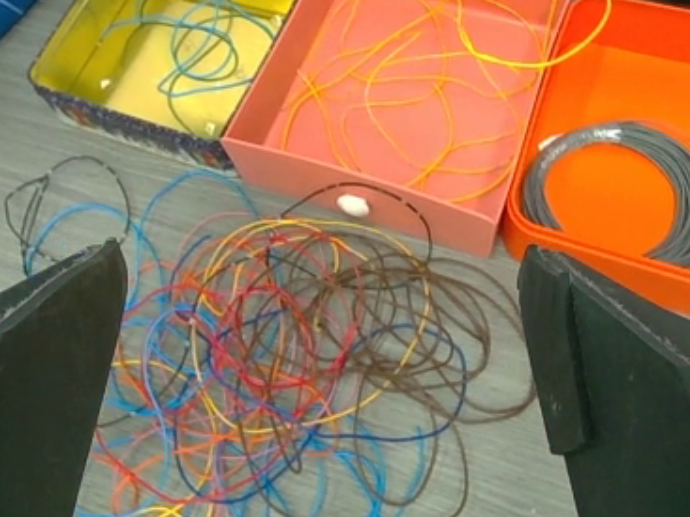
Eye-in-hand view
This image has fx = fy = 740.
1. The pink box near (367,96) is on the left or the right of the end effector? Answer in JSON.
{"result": "right"}
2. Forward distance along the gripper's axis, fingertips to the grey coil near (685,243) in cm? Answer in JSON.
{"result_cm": 18.4}
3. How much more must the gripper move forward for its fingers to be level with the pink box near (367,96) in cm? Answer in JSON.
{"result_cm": 32.1}
